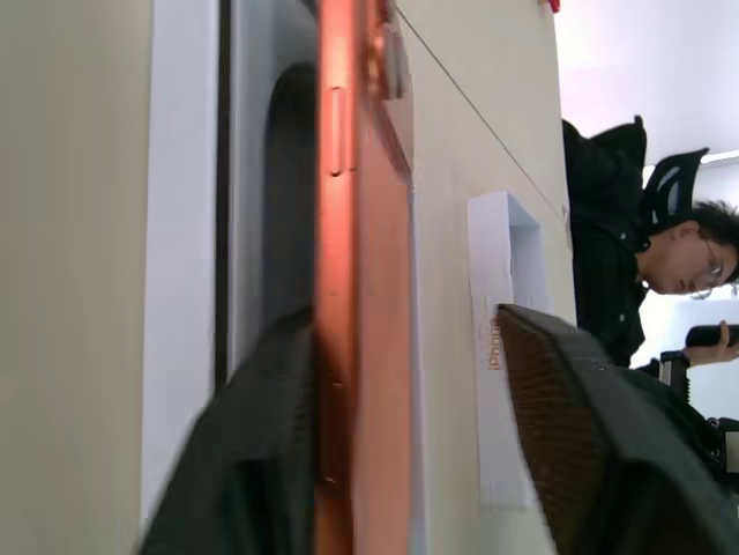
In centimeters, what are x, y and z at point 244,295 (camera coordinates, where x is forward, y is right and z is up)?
(9.8, -2.7, -0.4)

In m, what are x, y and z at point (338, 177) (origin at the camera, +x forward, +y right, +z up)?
(0.088, -0.006, 0.019)

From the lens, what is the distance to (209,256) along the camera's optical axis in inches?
3.73

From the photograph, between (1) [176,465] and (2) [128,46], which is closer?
(1) [176,465]

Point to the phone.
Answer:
(364,288)

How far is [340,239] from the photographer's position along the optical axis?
0.086 meters

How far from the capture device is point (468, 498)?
9.86 inches

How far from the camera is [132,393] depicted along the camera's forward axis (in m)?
0.093

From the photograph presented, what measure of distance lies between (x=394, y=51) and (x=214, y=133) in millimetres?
45

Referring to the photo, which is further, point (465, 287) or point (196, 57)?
point (465, 287)

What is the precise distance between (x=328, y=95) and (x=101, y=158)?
1.90 inches

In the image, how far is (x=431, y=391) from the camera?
222mm

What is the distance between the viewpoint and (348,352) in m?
0.081

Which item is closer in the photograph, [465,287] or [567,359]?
[567,359]

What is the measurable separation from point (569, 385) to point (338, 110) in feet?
0.208

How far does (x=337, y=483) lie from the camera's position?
7.7 centimetres

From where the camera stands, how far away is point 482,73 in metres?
0.346

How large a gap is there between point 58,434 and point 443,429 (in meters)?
0.183
